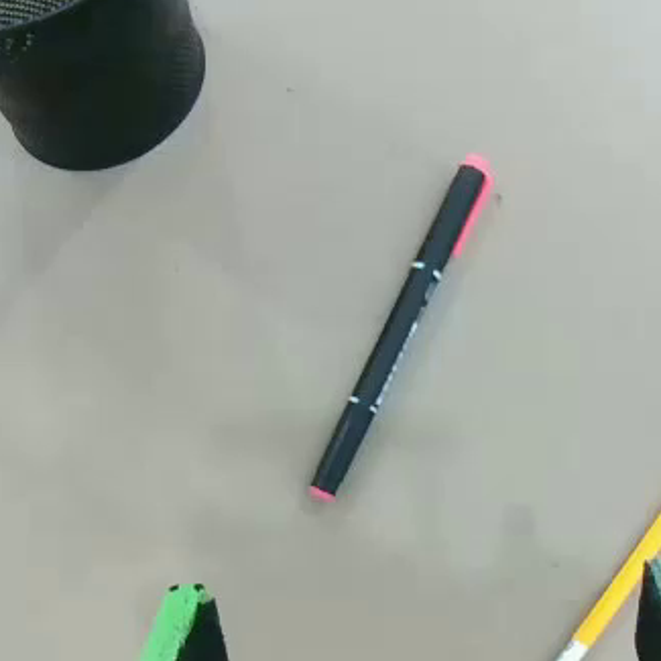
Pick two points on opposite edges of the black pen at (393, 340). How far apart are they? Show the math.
Physical size: about 13.1 cm
Edges: (315, 497), (483, 162)
Size in pixels = sqrt((483 - 315)^2 + (497 - 162)^2) = 375 px
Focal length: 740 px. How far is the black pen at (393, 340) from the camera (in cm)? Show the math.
Distance from the camera = focal length * physical size / size in pixels = 740 * 13.1 / 375 = 25.9 cm
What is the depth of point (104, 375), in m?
0.24
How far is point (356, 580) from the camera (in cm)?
24.3
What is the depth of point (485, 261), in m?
0.26
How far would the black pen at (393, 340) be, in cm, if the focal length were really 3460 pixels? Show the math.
Distance from the camera = focal length * physical size / size in pixels = 3460 * 13.1 / 375 = 120.9 cm
